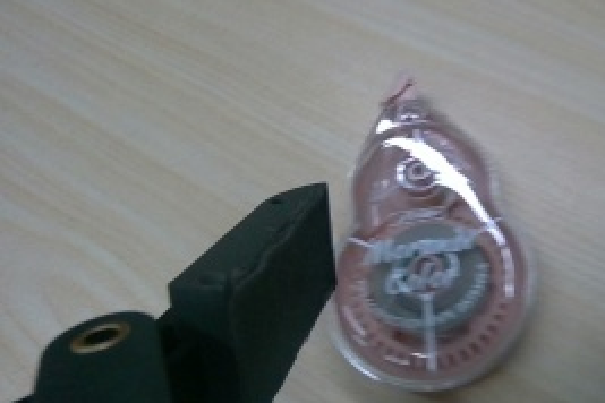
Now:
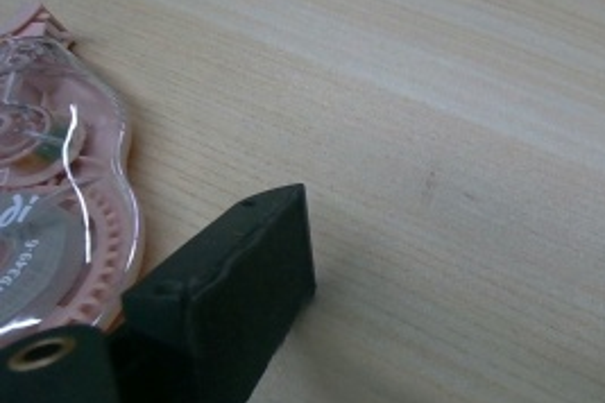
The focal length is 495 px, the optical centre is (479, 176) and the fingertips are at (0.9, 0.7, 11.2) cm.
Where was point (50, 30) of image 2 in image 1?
[415, 92]
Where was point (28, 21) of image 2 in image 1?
[405, 86]
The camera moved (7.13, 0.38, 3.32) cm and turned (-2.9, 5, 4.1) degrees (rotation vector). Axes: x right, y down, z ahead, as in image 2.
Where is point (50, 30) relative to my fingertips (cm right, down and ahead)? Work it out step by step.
In image 1: (415, 92)
Lens distortion: small
Without the rotation = (415, 92) rotated by (2.9, -5, -4.1) degrees = (363, 71)
Disparity in x = 363 - 50 = 313 px
Pixels from centre = 363 - 479 = -116 px
Depth = (focal length × move right - pixels from centre × move ahead) / disparity = (495 × 7.13 - (-116) × 3.32) / 313 = (3529.35 - (-385.12)) / 313 = 3914.47 / 313 = 12.5 cm
Right of the camera ≈ -11.0 cm
Down from the camera ≈ -3.7 cm
Offset = (right, down, depth) - fingertips = (-11.0, -3.7, 12.5) - (0.9, 0.7, 11.2) = (-11.9, -4.4, 1.3) cm
Between the fingers? no
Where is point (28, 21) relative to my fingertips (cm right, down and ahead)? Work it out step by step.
In image 1: (405, 86)
Lens distortion: small
Without the rotation = (405, 86) rotated by (2.9, -5, -4.1) degrees = (352, 65)
Disparity in x = 352 - 28 = 324 px
Pixels from centre = 352 - 479 = -127 px
Depth = (focal length × move right - pixels from centre × move ahead) / disparity = (495 × 7.13 - (-127) × 3.32) / 324 = (3529.35 - (-421.64)) / 324 = 3950.99 / 324 = 12.2 cm
Right of the camera = (x - centre x) × depth / focal length = (28 - 479) × 12.2 / 495 = -11.1 cm
Down from the camera = (y - centre y) × depth / focal length = (21 - 176) × 12.2 / 495 = -3.8 cm
Offset = (right, down, depth) - fingertips = (-11.1, -3.8, 12.2) - (0.9, 0.7, 11.2) = (-12.0, -4.5, 1.0) cm
Between the fingers? no
